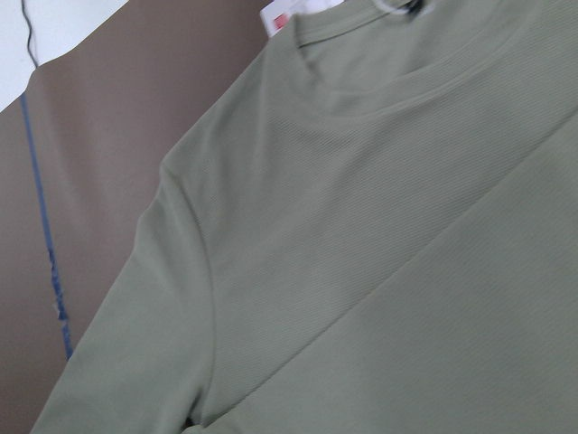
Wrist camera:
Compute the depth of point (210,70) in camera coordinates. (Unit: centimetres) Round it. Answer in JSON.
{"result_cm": 38}
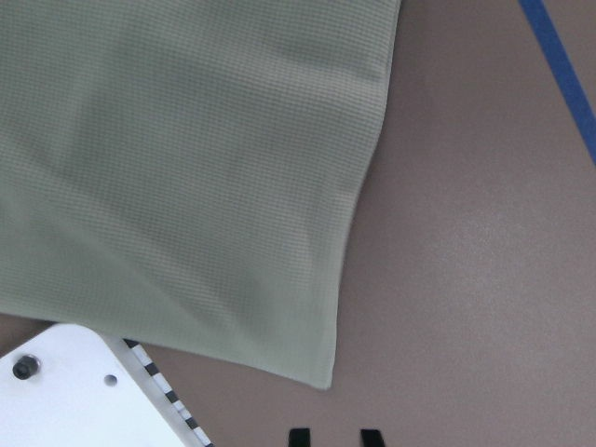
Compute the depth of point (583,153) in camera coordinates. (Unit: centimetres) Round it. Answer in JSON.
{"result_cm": 23}
